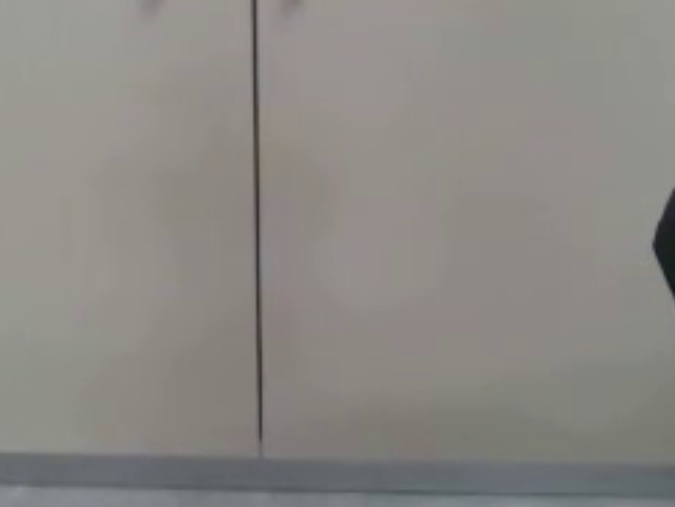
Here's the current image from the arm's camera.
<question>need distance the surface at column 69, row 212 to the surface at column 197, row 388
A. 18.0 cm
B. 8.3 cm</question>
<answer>A</answer>
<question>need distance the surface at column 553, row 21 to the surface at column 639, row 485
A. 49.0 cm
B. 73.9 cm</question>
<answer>A</answer>
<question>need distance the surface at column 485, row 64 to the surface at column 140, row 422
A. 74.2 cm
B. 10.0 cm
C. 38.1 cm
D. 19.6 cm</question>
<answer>C</answer>
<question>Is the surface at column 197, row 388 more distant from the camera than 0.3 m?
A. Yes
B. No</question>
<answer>A</answer>
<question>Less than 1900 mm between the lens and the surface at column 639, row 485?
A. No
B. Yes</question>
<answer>B</answer>
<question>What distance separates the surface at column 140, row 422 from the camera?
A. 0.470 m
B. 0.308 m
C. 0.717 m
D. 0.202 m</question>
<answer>C</answer>
